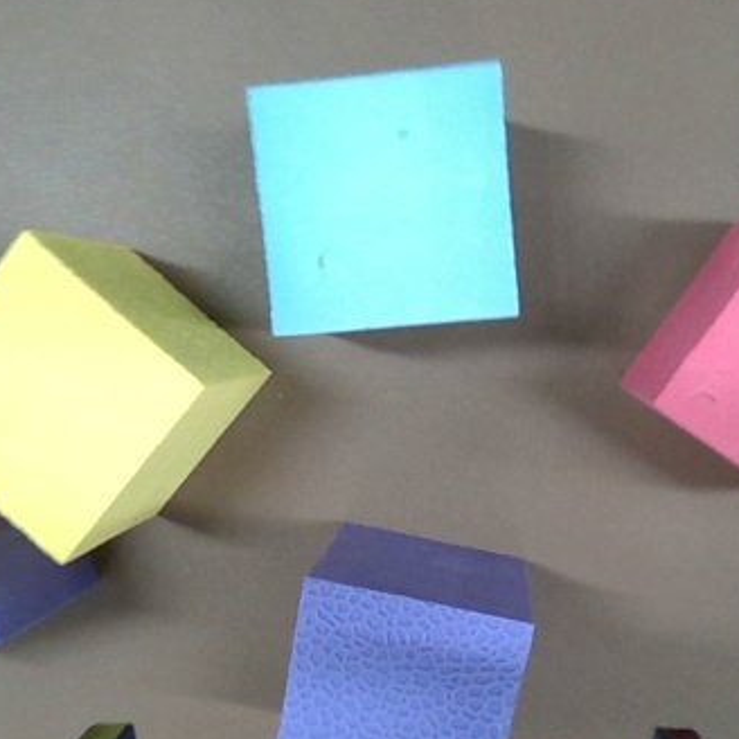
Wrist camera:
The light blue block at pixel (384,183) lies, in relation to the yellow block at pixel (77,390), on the right side of it in the image.
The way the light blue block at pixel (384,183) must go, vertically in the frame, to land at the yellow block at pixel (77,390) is down.
